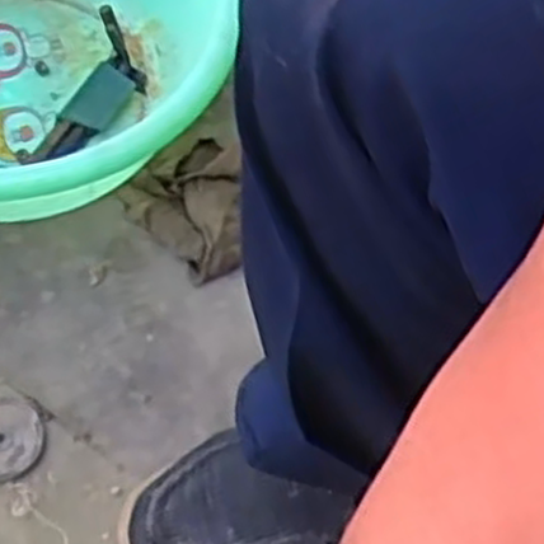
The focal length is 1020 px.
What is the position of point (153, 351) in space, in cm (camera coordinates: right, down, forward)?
(-8.4, 5.6, 71.6)

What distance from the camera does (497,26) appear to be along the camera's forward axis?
271 mm

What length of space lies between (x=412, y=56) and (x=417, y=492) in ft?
0.396

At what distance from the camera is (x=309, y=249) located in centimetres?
39.2

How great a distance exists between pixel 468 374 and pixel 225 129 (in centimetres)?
52.1

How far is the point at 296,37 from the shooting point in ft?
0.973

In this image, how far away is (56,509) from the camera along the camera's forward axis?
0.661 meters

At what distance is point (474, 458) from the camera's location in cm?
28.1

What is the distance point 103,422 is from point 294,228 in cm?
34.4

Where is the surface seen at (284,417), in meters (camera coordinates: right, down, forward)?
(0.006, 0.077, 0.538)

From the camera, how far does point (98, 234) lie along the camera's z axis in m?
0.784

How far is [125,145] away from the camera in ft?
2.182

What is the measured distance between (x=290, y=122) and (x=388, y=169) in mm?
41

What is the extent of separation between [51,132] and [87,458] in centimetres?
26.6

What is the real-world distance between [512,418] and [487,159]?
2.79 inches

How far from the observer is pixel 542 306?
0.916 feet

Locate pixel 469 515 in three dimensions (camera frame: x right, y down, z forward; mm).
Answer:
(53, 66, 279)

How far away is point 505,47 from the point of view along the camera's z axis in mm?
273
